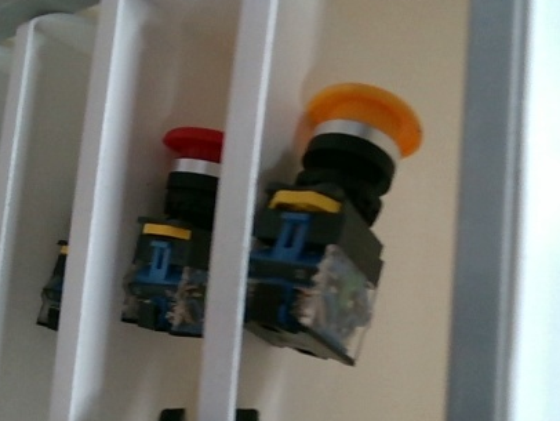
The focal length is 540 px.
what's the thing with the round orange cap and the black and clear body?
a push button switch

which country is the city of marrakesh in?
morocco

The button at pixel (334,242) to the spot at pixel (225,261), how far, in cm? Use a full sentence.
The vector from the button at pixel (334,242) to the spot at pixel (225,261) has a length of 3.1 cm.

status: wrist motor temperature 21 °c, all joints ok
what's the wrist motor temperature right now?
21 °c

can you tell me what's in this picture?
a few push button switches with black, blue and yellow parts sit in compartments split by white dividers.

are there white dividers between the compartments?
yes, there are

